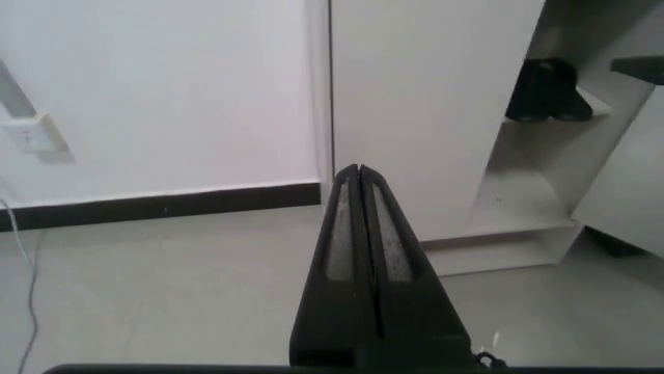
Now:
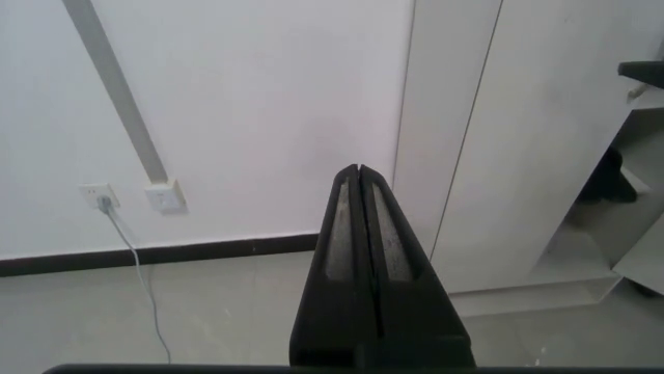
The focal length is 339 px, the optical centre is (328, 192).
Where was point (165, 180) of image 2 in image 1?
[32, 114]
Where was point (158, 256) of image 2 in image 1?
[48, 217]
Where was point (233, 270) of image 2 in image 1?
[138, 234]
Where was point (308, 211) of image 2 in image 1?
[220, 159]
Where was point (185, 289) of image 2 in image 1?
[76, 255]
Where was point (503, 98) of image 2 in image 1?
out of view
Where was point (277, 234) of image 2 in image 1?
[188, 190]
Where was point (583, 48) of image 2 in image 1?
out of view
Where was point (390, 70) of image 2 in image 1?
out of view
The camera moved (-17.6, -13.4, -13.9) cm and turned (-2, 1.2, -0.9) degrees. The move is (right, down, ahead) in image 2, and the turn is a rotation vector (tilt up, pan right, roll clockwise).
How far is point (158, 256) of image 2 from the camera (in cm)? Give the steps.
Same point in image 1: (48, 217)
Lens distortion: small
Without the rotation = (48, 217) rotated by (2, -1.2, 0.9) degrees = (36, 201)
Shift in x = 36 - 158 = -122 px
Pixels from centre = 36 - 328 = -292 px
Depth = (focal length * move right - pixels from centre * move ahead) / shift = (339 * (-17.6) - (-292) * (-13.9)) / (-122) = (-5966.4 - 4058.8) / (-122) = -10025.2 / (-122) = 82.2 cm
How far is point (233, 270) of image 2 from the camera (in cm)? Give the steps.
Same point in image 1: (138, 234)
Lens distortion: small
Without the rotation = (138, 234) rotated by (2, -1.2, 0.9) degrees = (129, 219)
Shift in x = 129 - 233 = -104 px
Pixels from centre = 129 - 328 = -199 px
Depth = (focal length * move right - pixels from centre * move ahead) / shift = (339 * (-17.6) - (-199) * (-13.9)) / (-104) = (-5966.4 - 2766.1) / (-104) = -8732.5 / (-104) = 84.0 cm
